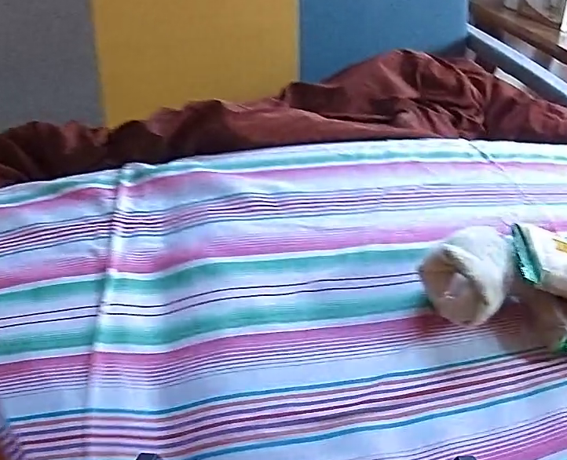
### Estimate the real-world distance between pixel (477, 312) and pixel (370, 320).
About 2.5 inches.

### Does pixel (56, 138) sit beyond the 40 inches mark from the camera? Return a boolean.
False

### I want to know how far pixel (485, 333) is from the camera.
About 10.8 inches.

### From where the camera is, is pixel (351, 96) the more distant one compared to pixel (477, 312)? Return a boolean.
True

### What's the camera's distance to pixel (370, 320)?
About 11.1 inches.

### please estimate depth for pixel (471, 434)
About 8.6 inches.

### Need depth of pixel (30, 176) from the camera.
About 19.1 inches.

